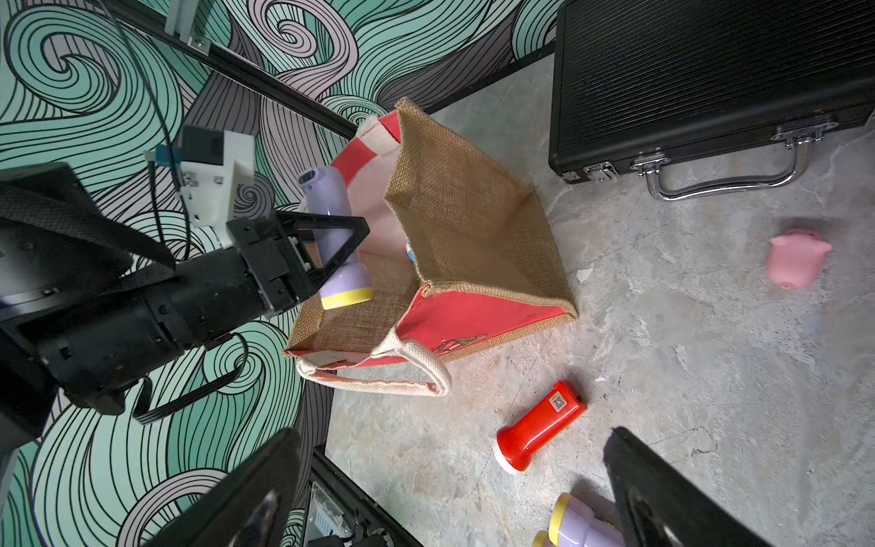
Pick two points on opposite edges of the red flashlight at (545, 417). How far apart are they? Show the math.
Actual size: about 11.8 cm
Opposite edges: (499, 463), (573, 390)
Apparent size = sqrt((573 - 499)^2 + (463 - 390)^2) = 104 px
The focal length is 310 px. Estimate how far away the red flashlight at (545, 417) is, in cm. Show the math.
Distance from the camera = focal length * actual size / apparent size = 310 * 11.8 / 104 = 35.2 cm
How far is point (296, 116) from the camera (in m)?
0.71
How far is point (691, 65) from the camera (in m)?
0.28
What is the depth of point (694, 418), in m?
0.28
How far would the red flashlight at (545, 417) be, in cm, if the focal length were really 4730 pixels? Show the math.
Distance from the camera = focal length * actual size / apparent size = 4730 * 11.8 / 104 = 536.7 cm
